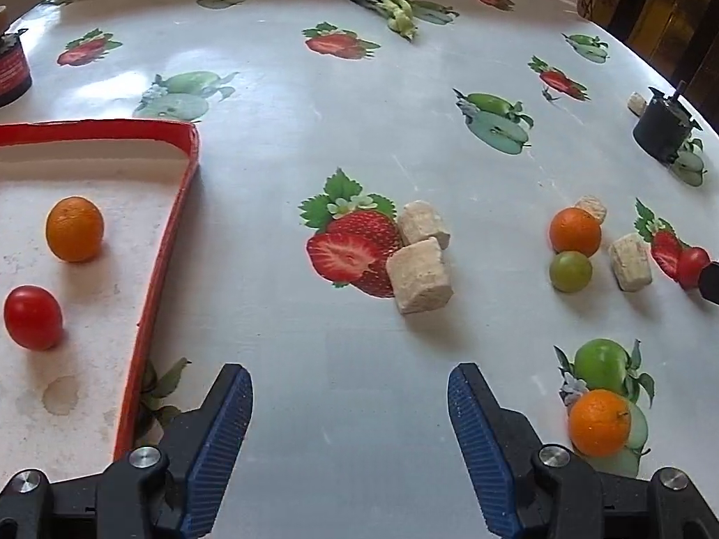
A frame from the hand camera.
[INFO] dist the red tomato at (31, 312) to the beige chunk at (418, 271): 19 centimeters
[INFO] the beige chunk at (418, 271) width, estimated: 3 centimeters
